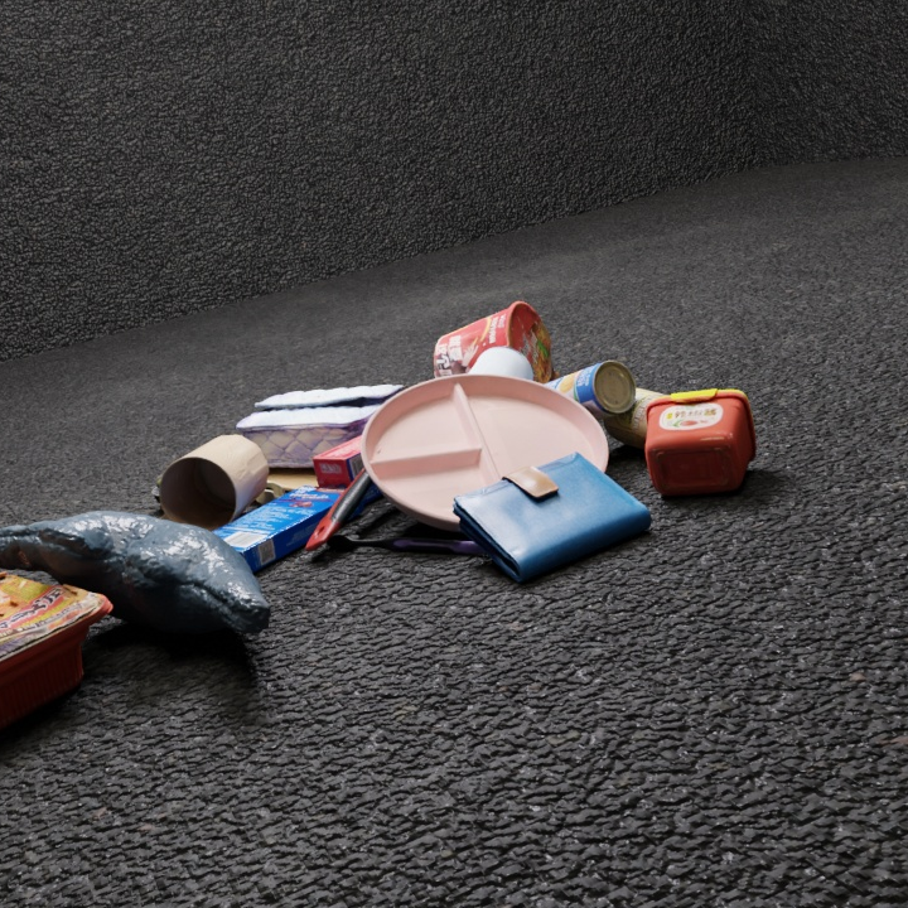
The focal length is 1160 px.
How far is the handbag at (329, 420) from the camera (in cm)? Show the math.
Edges: (236, 428), (402, 385)
Real size ≈ 20.0 cm
Size in the image = √((402 - 236)² + (428 - 385)²) = 171 px
Distance from the camera = focal length × real size / size in the image = 1160 × 20.0 / 171 = 135.7 cm
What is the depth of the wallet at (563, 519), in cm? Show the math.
Edges: (453, 507), (651, 520)
Real size ≈ 16.4 cm
Size in the image = √((651 - 453)² + (520 - 507)²) = 198 px
Distance from the camera = focal length × real size / size in the image = 1160 × 16.4 / 198 = 96.1 cm
